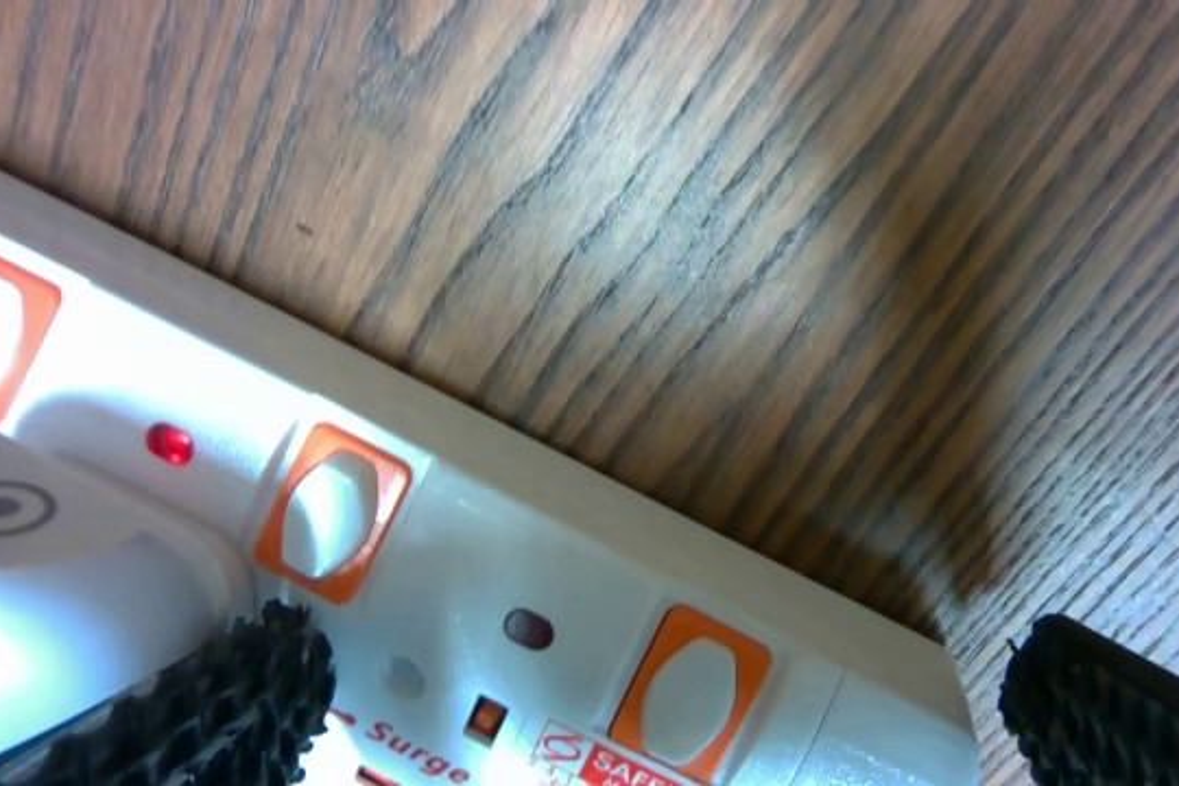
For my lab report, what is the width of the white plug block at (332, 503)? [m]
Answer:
0.011
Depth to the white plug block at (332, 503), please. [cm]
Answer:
9.3
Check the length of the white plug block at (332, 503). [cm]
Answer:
1.7
